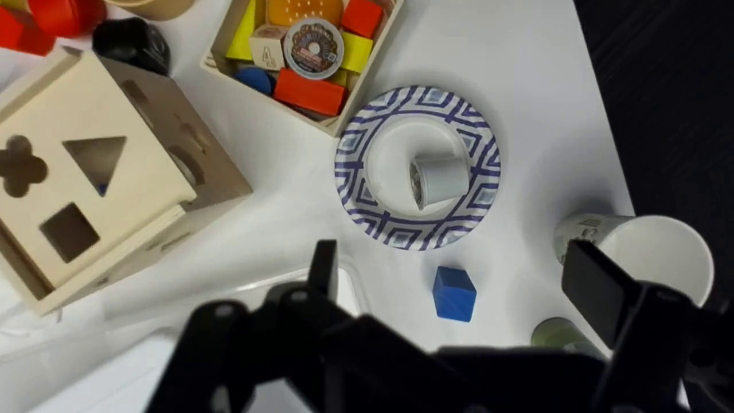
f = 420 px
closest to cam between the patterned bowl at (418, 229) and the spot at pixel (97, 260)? The spot at pixel (97, 260) is in front.
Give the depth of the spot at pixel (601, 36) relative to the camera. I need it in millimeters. Roughly 1098mm.
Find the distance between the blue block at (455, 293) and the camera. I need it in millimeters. 376mm from the camera.
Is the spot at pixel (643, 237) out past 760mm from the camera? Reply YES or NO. NO
